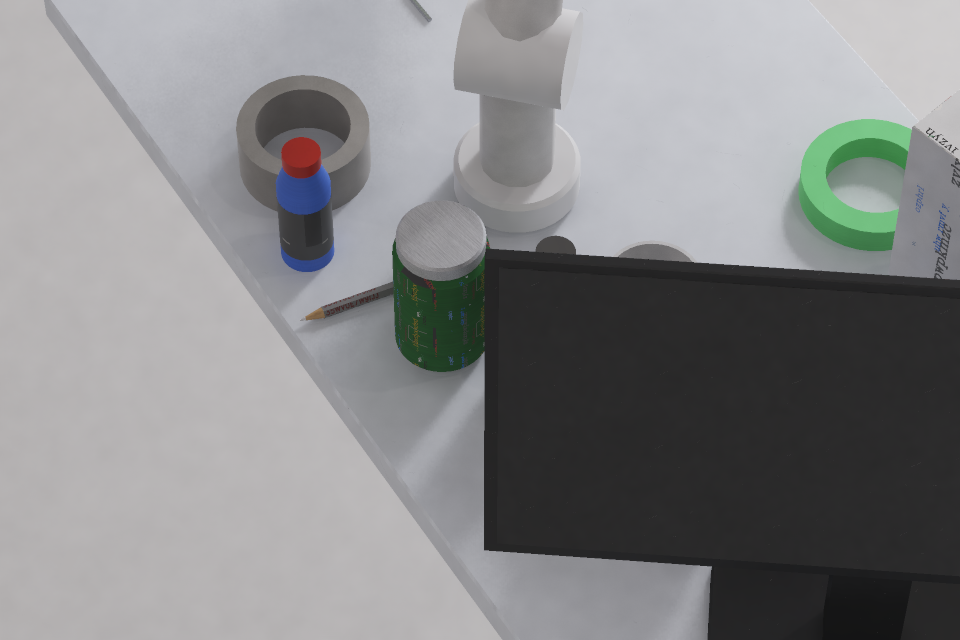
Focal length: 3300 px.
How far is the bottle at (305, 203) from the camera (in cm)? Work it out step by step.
Real size ≈ 4.1 cm
Endpoints: (277, 206), (331, 202)
Size in pixels = √((331 - 277)² + (206 - 202)²) = 54 px
Distance from the camera = focal length × real size / size in pixels = 3300 × 4.1 / 54 = 250.6 cm
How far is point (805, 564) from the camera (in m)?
2.28
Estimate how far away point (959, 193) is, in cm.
241.9
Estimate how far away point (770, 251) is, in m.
2.60
